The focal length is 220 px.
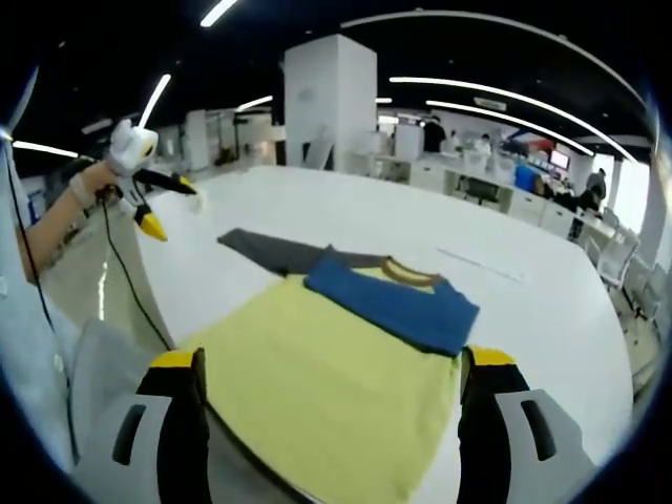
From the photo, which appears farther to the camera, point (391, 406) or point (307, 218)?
point (307, 218)

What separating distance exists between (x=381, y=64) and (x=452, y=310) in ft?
18.197

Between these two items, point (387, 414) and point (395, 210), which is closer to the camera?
point (387, 414)

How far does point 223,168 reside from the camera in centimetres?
537.0

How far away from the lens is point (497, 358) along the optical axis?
0.076 metres

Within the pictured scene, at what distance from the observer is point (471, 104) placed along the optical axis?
4238 millimetres

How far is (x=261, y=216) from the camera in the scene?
724mm

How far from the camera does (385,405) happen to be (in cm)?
21.4

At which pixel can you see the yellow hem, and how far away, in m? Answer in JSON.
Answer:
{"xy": [315, 387], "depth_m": 0.240}

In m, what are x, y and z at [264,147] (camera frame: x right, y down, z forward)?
(-1.939, -3.012, 5.668)

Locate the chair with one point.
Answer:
(105,368)

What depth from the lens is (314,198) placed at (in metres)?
0.881

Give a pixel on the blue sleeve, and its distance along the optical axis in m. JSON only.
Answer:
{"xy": [394, 299], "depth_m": 0.376}

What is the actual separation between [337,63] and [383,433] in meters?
3.256

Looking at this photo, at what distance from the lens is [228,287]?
1.334 feet

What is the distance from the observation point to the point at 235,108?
16.128 feet

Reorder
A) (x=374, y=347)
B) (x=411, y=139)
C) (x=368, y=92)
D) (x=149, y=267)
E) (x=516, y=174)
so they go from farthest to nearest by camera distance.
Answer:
(x=368, y=92), (x=411, y=139), (x=516, y=174), (x=149, y=267), (x=374, y=347)

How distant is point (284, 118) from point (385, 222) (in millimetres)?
3209

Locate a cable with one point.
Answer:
[130, 284]

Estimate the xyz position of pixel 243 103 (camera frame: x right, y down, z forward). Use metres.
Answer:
(-2.429, -4.090, 4.743)

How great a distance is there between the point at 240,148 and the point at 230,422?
6.655m
